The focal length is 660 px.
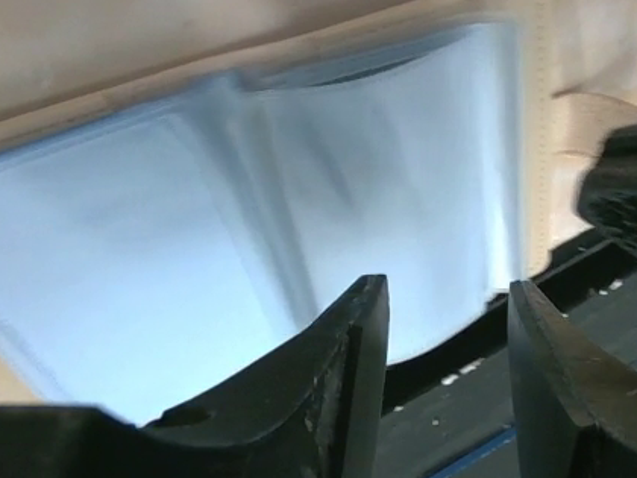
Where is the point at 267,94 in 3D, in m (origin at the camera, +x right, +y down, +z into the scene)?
(-0.010, -0.031, 0.144)

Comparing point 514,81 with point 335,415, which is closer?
point 335,415

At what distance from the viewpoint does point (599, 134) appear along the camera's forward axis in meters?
0.186

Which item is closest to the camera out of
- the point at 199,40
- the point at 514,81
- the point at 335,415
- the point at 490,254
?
the point at 335,415

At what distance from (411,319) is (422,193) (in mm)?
50

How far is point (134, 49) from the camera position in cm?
13.7

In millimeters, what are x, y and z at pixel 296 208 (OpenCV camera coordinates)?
(-5, -8, 166)

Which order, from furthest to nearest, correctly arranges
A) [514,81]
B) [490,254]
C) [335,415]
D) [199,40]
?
[490,254]
[514,81]
[199,40]
[335,415]

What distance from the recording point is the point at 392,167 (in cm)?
16.7

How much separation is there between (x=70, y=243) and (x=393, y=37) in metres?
0.086

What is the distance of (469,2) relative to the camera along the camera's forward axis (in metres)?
0.147

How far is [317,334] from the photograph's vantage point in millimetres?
109

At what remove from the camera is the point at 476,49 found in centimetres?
15.4

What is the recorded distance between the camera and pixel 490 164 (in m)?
0.179

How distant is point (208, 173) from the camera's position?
0.153 m

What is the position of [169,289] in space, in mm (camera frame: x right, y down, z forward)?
(-36, 12, 175)

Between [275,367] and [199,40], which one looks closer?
[275,367]

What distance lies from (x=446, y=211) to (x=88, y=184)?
90 millimetres

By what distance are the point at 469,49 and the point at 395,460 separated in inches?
7.18

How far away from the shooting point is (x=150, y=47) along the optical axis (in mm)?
138

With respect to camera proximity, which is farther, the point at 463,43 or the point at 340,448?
the point at 463,43

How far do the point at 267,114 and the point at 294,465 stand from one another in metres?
0.097

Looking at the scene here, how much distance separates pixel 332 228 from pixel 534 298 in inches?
2.54
